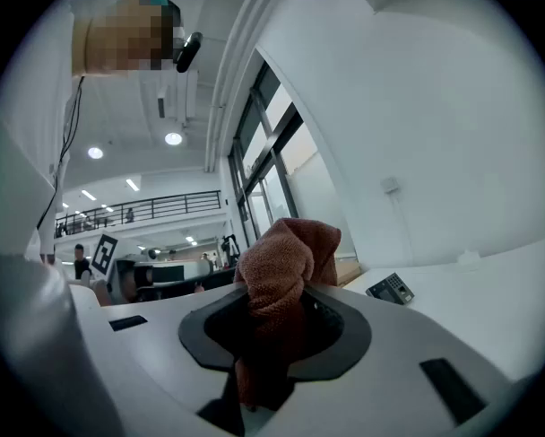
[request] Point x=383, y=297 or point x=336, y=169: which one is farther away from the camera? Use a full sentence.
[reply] Of point x=383, y=297 and point x=336, y=169, the more distant from the viewpoint is point x=336, y=169.
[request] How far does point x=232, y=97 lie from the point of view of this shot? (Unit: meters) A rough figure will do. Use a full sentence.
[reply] Relative to the camera, point x=232, y=97 sits at a depth of 2.65 m.
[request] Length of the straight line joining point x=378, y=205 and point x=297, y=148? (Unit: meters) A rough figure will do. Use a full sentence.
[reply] The segment joining point x=378, y=205 and point x=297, y=148 has a length of 1.40 m.
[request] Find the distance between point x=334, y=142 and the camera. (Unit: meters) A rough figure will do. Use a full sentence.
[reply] Looking through the camera, point x=334, y=142 is about 0.89 m away.
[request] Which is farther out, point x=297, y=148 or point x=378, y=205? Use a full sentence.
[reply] Between point x=297, y=148 and point x=378, y=205, the one lying at greater depth is point x=297, y=148.
